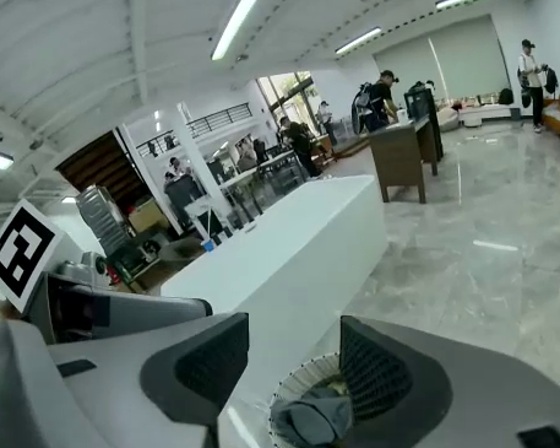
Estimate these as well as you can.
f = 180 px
Q1. What distance is the point at (155, 97) from the camera at?
A1. approximately 258.9 centimeters

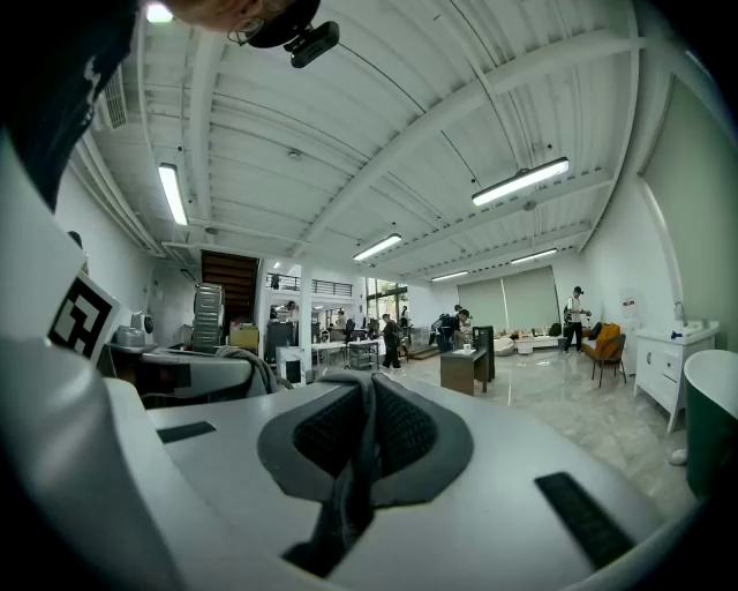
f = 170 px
Q2. What distance is the point at (305, 185) from the camera at?
A2. approximately 198.4 centimeters

